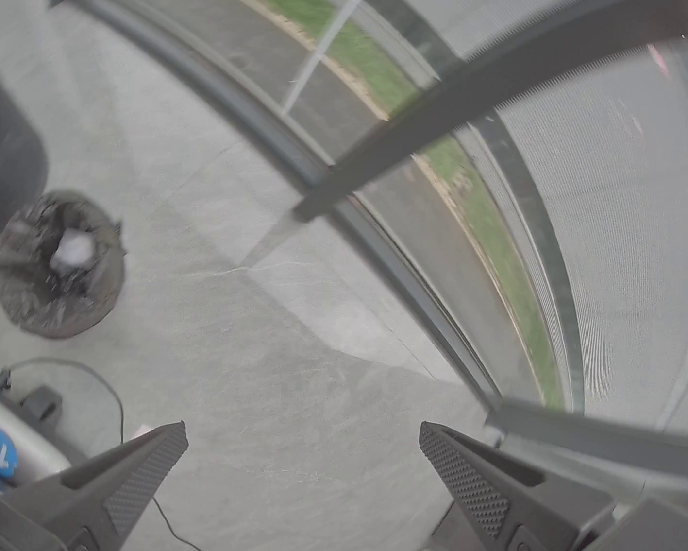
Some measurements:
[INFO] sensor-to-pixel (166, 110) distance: 52.8 cm.
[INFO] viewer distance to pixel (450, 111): 31.5 cm.
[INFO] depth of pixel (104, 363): 40.7 cm.
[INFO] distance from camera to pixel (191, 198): 55.8 cm.
